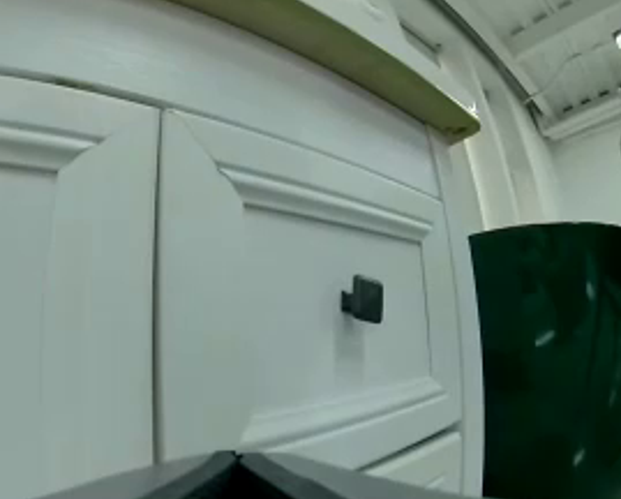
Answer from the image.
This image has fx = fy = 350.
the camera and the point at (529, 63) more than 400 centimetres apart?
No
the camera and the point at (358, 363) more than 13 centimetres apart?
Yes
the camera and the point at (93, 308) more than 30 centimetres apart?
No
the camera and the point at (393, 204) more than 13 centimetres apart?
Yes
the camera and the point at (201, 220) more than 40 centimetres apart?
No
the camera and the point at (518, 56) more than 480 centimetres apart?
No
